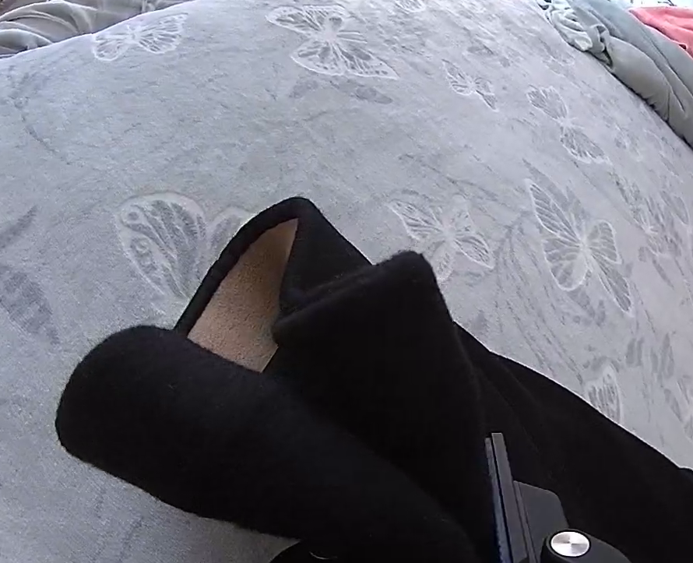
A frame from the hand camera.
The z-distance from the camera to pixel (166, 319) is 191 millimetres.
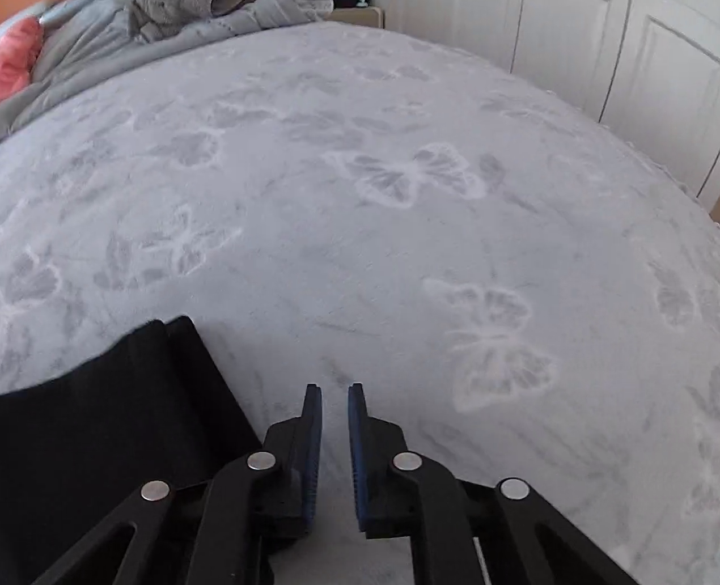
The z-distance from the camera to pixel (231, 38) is 733 millimetres.
